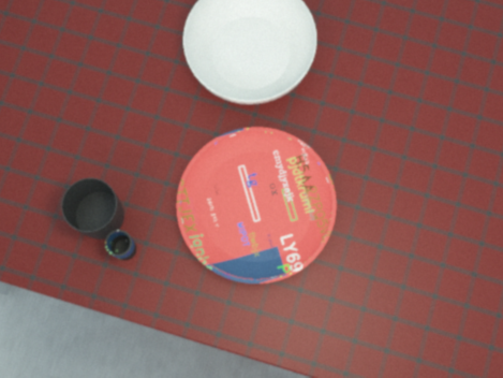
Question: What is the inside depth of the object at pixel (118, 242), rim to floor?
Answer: Roughly 4.3 centimetres.

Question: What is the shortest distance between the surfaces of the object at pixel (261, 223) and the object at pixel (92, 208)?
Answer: Roughly 6.5 centimetres.

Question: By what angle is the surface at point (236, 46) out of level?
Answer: Roughly 0 degrees.

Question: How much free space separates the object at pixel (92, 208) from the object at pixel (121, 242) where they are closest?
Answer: Roughly 0.5 centimetres.

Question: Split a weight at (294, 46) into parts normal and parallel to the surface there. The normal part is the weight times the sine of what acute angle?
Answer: Roughly 57 degrees.

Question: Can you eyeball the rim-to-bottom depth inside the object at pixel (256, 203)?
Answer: Roughly 1.4 centimetres.

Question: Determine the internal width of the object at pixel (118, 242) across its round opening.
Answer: Roughly 2.7 centimetres.

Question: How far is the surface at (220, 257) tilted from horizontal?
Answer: Roughly 24 degrees.

